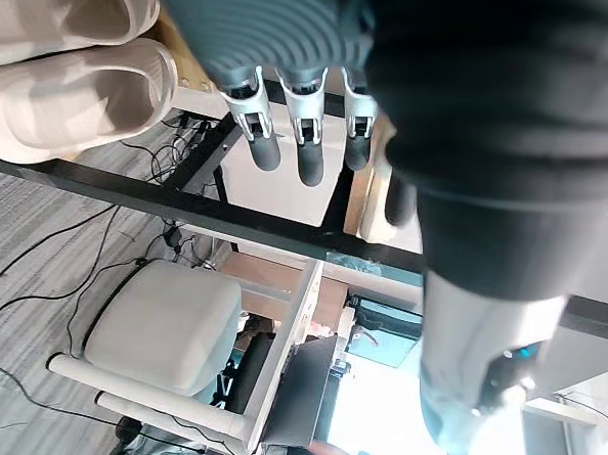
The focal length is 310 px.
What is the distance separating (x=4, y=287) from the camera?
793 mm

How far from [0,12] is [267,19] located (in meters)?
0.319

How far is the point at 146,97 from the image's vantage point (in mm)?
377

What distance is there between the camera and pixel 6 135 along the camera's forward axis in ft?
0.916

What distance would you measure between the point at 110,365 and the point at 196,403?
0.279 meters

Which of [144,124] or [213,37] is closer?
[213,37]

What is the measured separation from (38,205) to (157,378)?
0.566 metres

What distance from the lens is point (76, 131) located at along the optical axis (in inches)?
13.18

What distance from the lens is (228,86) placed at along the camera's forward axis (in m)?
0.101

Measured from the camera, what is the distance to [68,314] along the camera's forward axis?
1.005 m

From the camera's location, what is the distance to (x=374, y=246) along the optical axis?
0.273m

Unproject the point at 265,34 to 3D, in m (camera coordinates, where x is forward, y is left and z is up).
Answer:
(0.065, 0.008, 0.040)

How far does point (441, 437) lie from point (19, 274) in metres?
1.064

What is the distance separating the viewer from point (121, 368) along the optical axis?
914mm

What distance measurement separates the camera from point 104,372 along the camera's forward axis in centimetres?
90.6

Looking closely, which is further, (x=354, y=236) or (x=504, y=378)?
(x=354, y=236)

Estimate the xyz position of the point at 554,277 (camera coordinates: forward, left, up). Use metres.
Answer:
(0.050, -0.042, -0.008)

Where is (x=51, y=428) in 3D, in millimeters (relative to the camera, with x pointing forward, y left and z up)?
(1074, 859, -688)

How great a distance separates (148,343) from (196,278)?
0.263 m

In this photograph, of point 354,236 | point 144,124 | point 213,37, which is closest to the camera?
point 213,37

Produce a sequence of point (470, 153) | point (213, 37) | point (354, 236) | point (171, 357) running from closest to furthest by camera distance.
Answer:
point (470, 153) < point (213, 37) < point (354, 236) < point (171, 357)

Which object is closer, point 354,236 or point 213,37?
point 213,37

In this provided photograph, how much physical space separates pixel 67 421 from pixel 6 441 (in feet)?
0.806
